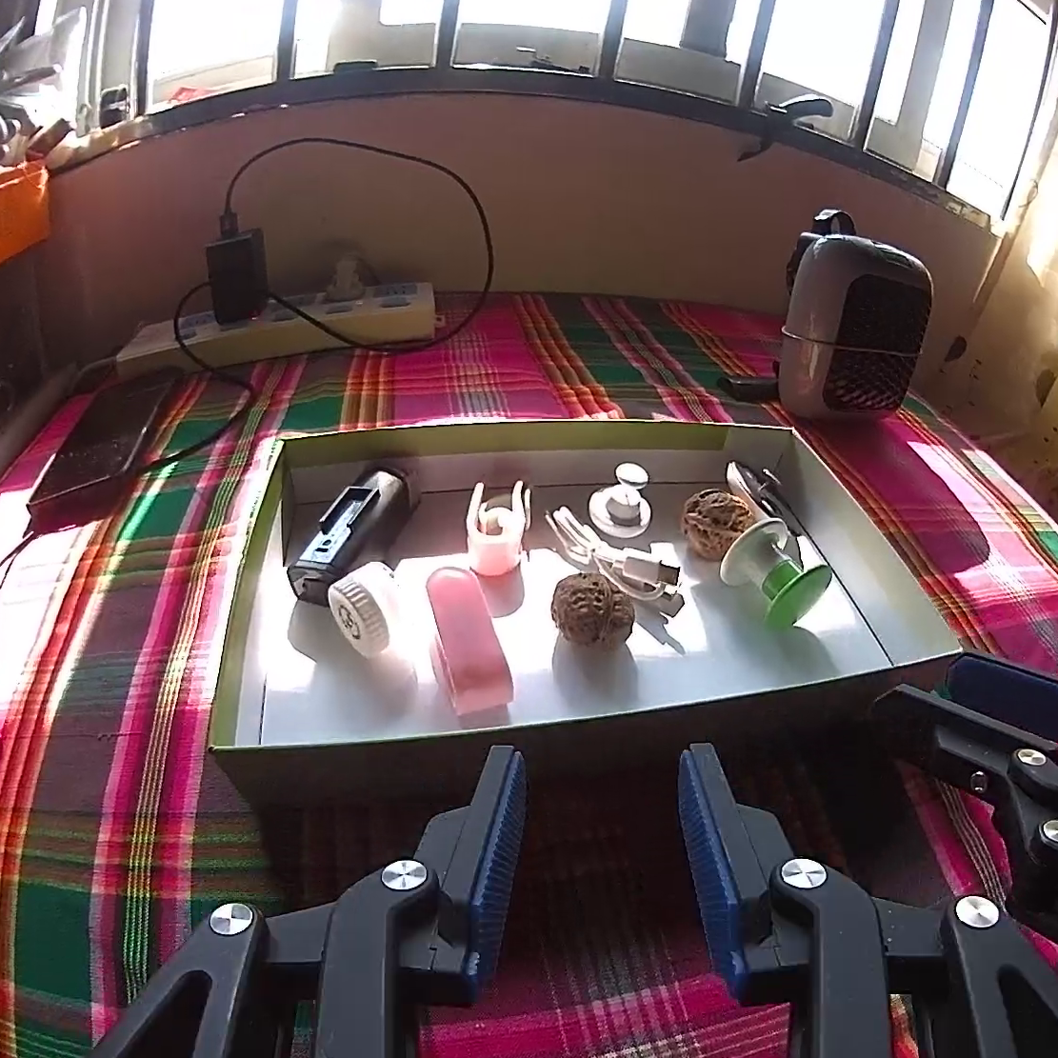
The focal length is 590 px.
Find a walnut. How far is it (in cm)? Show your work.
Pixel: (590, 609)
Edges: (551, 604), (634, 616)
Size in pixels = sqrt((634 - 551)^2 + (616 - 604)^2) = 84 px
Actual size: about 2.8 cm
Depth = focal length * actual size / size in pixels = 590 * 2.8 / 84 = 19.7 cm
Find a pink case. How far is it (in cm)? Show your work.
Pixel: (469, 657)
Edges: (434, 649), (493, 629)
Size in pixels = sqrt((493 - 434)^2 + (649 - 629)^2) = 62 px
Actual size: about 1.9 cm
Depth = focal length * actual size / size in pixels = 590 * 1.9 / 62 = 18.1 cm
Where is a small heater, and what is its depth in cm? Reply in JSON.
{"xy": [861, 300], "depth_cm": 30.1}
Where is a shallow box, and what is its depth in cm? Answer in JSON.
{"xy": [310, 722], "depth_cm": 16.7}
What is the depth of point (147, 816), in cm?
13.5
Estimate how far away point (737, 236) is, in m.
0.488
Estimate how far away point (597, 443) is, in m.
0.256
